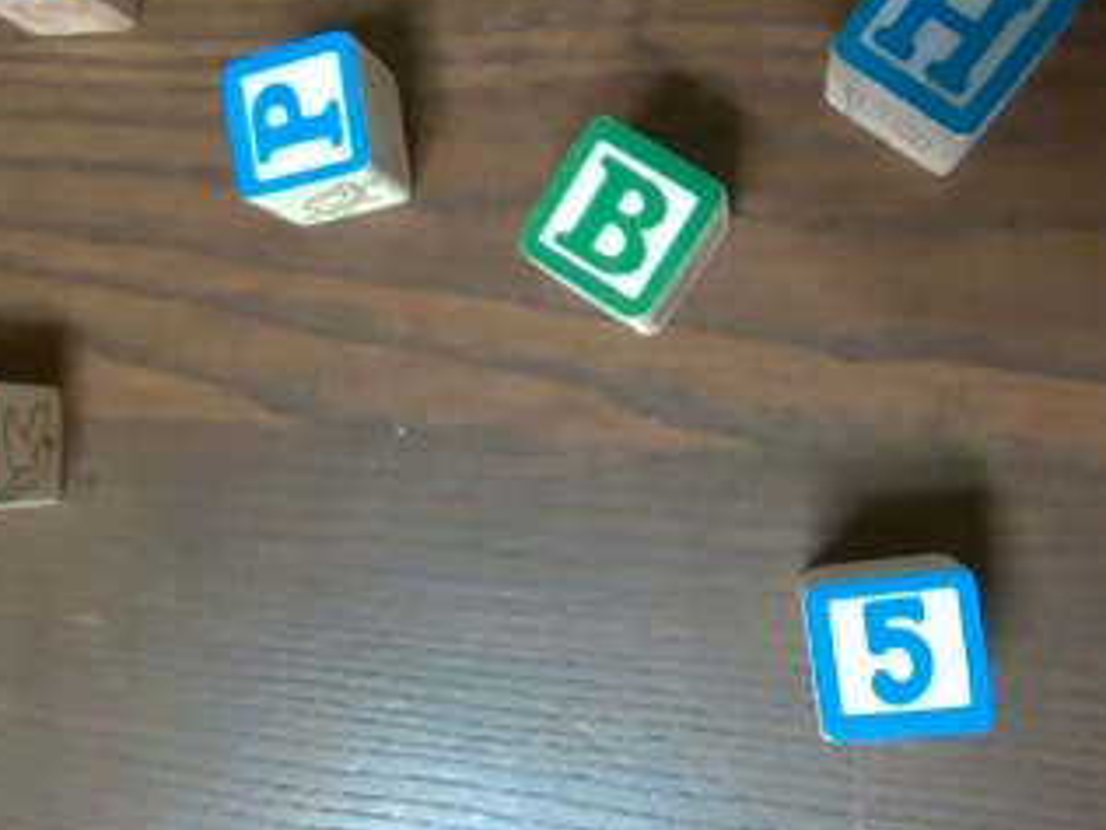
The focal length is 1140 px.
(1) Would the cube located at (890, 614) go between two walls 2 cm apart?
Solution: No.
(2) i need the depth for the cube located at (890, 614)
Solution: 8.2 in from the camera.
